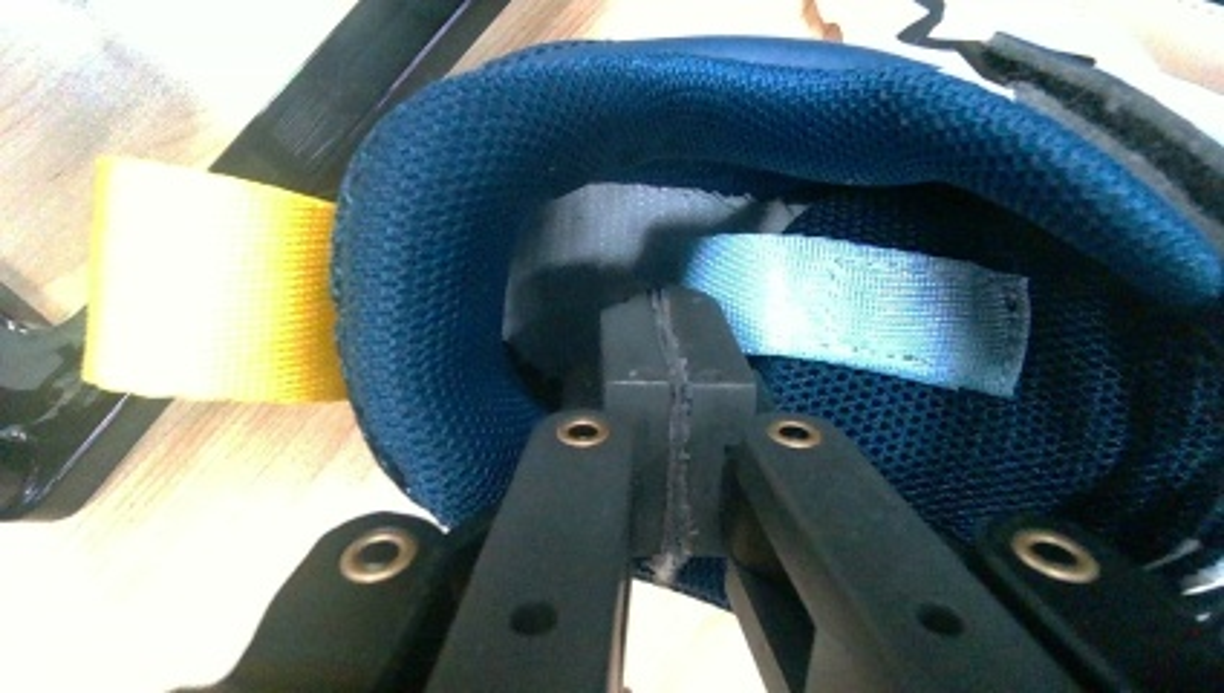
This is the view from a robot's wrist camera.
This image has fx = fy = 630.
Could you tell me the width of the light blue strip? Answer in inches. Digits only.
0.9
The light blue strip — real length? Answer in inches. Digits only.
2.6
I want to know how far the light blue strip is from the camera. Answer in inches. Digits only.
4.8
